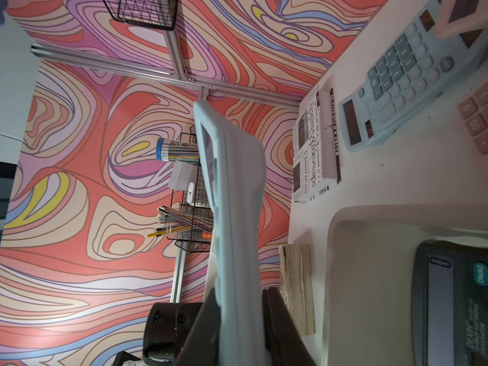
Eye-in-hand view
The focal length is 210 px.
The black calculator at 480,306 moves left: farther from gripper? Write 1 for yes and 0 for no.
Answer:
0
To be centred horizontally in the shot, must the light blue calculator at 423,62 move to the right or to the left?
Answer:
left
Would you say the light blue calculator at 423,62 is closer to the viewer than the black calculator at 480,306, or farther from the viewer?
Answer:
farther
